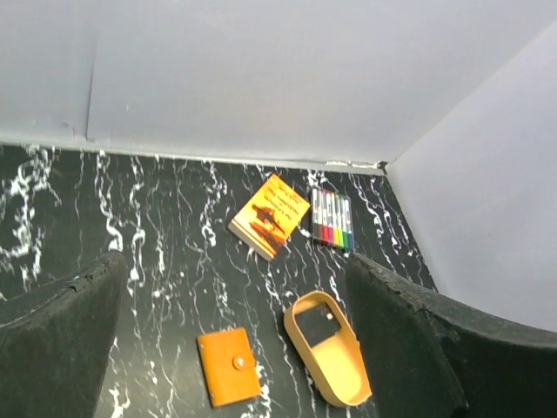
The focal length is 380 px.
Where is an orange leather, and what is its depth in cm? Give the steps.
Location: (228, 361)
Edge pixels: (204, 372), (254, 360)
Apparent size = √((254 - 204)² + (372 - 360)²) = 51 px
Physical size ≈ 8.1 cm
Distance = focal length × physical size / apparent size = 380 × 8.1 / 51 = 60.4 cm
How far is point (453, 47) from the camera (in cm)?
71.7
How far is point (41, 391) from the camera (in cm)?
8.5
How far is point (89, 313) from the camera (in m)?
0.11
